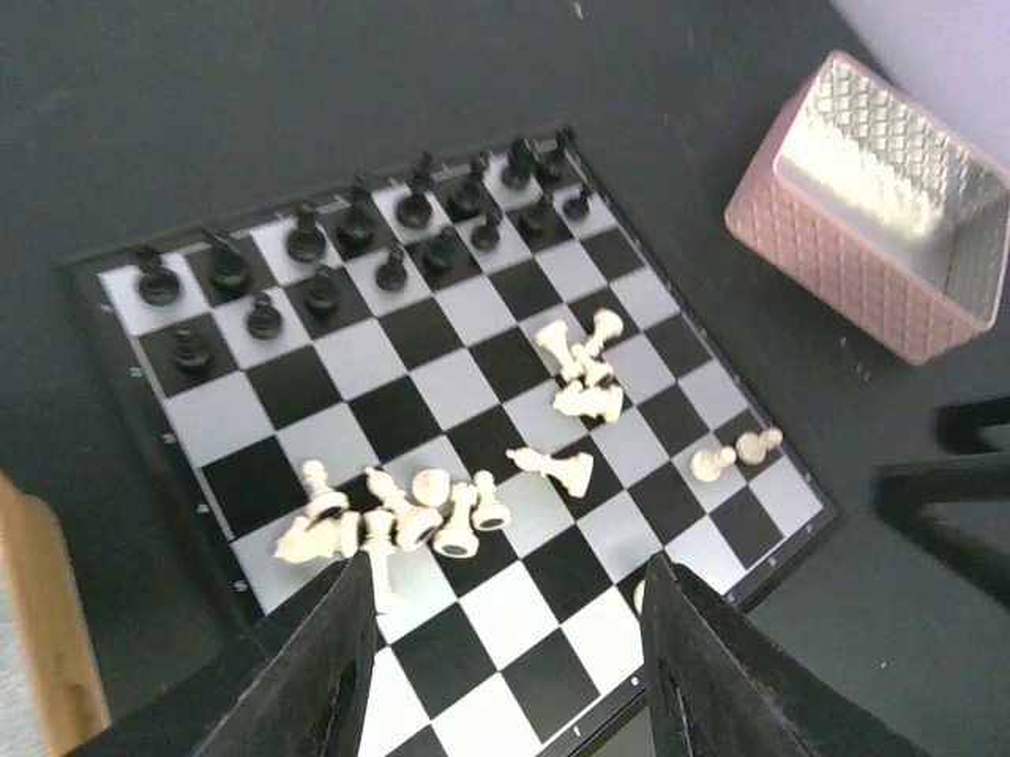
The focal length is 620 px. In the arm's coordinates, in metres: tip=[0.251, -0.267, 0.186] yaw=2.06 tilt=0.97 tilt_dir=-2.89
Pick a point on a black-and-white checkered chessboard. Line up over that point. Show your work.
Black-and-white checkered chessboard: at (510, 650)
Going straight down, the gripper lands at: (376, 657)
Error right in the image ≈ 0.052 m
Error up in the image ≈ 0.004 m
Image right, in the arm's axes = (cos(yaw), sin(yaw)) = (cos(2.06), sin(2.06)) = (-0.470, 0.883)
Image up, in the arm's axes = (-sin(yaw), cos(yaw)) = (-0.883, -0.470)
Move = error right · image right + error up · image up = 0.052 · (-0.470, 0.883) + 0.004 · (-0.883, -0.470) = (-0.028, 0.044) m
New position = tip + move = (0.251, -0.267) + (-0.028, 0.044) = (0.223, -0.223) m
Distance to move = √((-0.028)² + 0.044²) = 0.052 m
Lined up before the move (within 0.02 m)? 0.052 ≥ 0.02, so no
